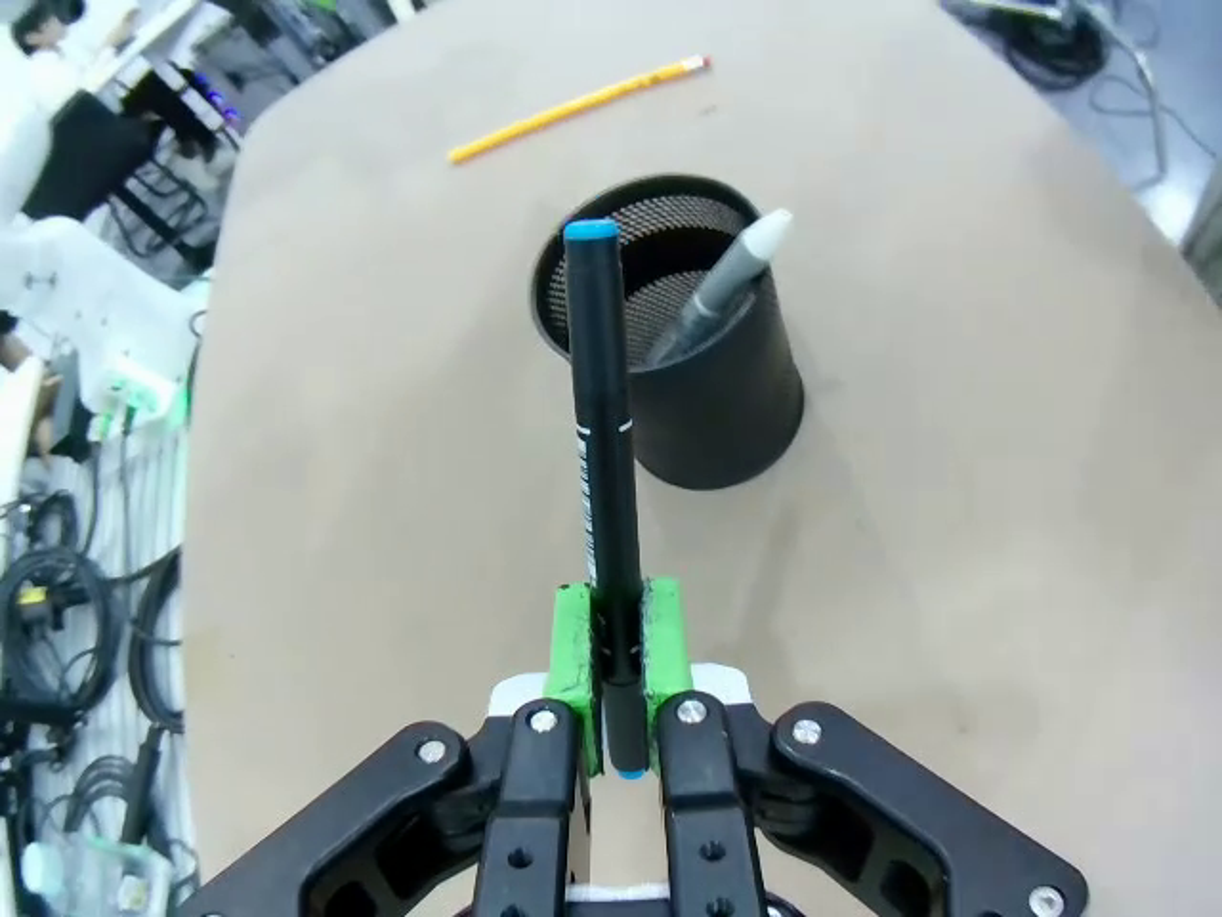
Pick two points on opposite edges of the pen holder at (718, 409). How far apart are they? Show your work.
Physical size ≈ 12.1 cm
Edges: (626, 185), (703, 487)
Apparent size = √((703 − 626)² + (487 − 185)²) = 312 px
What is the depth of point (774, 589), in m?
0.26
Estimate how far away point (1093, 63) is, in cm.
128.0
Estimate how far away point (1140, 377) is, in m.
0.23
